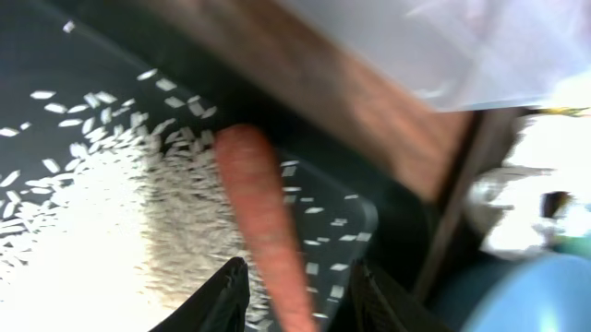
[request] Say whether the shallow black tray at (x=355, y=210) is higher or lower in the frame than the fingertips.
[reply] higher
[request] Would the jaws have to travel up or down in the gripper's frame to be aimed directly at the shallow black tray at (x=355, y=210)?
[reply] down
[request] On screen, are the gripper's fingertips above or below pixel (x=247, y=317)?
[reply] above
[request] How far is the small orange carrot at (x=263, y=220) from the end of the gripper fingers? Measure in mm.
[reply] 42 millimeters
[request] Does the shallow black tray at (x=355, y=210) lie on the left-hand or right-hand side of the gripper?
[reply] right
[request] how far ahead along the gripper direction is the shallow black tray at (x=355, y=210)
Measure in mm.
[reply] 82 millimeters
